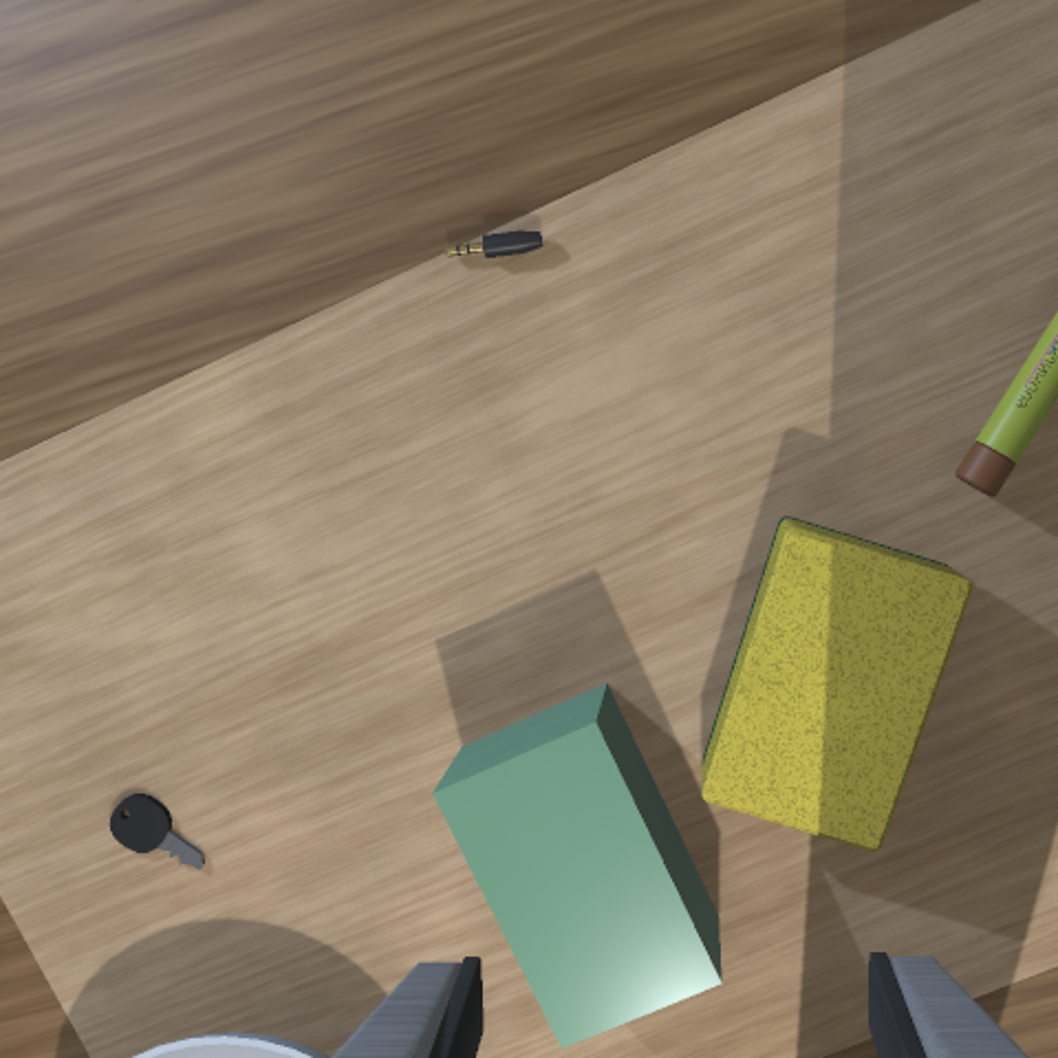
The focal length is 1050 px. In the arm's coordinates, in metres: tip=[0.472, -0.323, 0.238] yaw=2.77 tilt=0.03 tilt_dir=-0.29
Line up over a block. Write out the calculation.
Block: at (583, 867)
Where the gripper would land: (689, 577)
Error right in the picture ≈ -0.038 m
Error up in the picture ≈ -0.092 m
Picture right, in the arm's axes = (cos(yaw), sin(yaw)) = (cos(2.77), sin(2.77)) = (-0.932, 0.363)
Picture up, in the arm's axes = (-sin(yaw), cos(yaw)) = (-0.363, -0.932)
Move = error right × picture right + error up × picture up = -0.038 × (-0.932, 0.363) + (-0.092) × (-0.363, -0.932) = (0.069, 0.072) m
Goal = tip + move = (0.472, -0.323) + (0.069, 0.072) = (0.541, -0.251) m
Length of the move = √(0.069² + 0.072²) = 0.100 m
Already lined up (within 0.02 m)? 0.100 ≥ 0.02, so no
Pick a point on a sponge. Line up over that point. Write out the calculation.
Sponge: at (832, 684)
Where the gripper would land: (689, 577)
Error right in the picture ≈ 0.049 m
Error up in the picture ≈ -0.032 m
Picture right, in the arm's axes = (cos(yaw), sin(yaw)) = (cos(2.77), sin(2.77)) = (-0.932, 0.363)
Picture up, in the arm's axes = (-sin(yaw), cos(yaw)) = (-0.363, -0.932)
Move = error right × picture right + error up × picture up = 0.049 × (-0.932, 0.363) + (-0.032) × (-0.363, -0.932) = (-0.034, 0.048) m
Goal = tip + move = (0.472, -0.323) + (-0.034, 0.048) = (0.438, -0.275) m
Length of the move = √((-0.034)² + 0.048²) = 0.059 m
Already lined up (within 0.02 m)? 0.059 ≥ 0.02, so no
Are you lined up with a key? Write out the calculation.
Key: at (150, 829)
Where the gripper would land: (689, 577)
Error right in the picture ≈ -0.211 m
Error up in the picture ≈ -0.097 m
Picture right, in the arm's axes = (cos(yaw), sin(yaw)) = (cos(2.77), sin(2.77)) = (-0.932, 0.363)
Picture up, in the arm's axes = (-sin(yaw), cos(yaw)) = (-0.363, -0.932)
Move = error right × picture right + error up × picture up = -0.211 × (-0.932, 0.363) + (-0.097) × (-0.363, -0.932) = (0.232, 0.014) m
Goal = tip + move = (0.472, -0.323) + (0.232, 0.014) = (0.704, -0.309) m
Length of the move = √(0.232² + 0.014²) = 0.232 m
Lined up (within 0.02 m)? 0.232 ≥ 0.02, so no
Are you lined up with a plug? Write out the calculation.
Plug: at (499, 245)
Where the gripper would land: (689, 577)
Error right in the picture ≈ -0.065 m
Error up in the picture ≈ 0.121 m
Picture right, in the arm's axes = (cos(yaw), sin(yaw)) = (cos(2.77), sin(2.77)) = (-0.932, 0.363)
Picture up, in the arm's axes = (-sin(yaw), cos(yaw)) = (-0.363, -0.932)
Move = error right × picture right + error up × picture up = -0.065 × (-0.932, 0.363) + 0.121 × (-0.363, -0.932) = (0.017, -0.136) m
Goal = tip + move = (0.472, -0.323) + (0.017, -0.136) = (0.489, -0.459) m
Length of the move = √(0.017² + (-0.136)²) = 0.137 m
Lined up (within 0.02 m)? 0.137 ≥ 0.02, so no
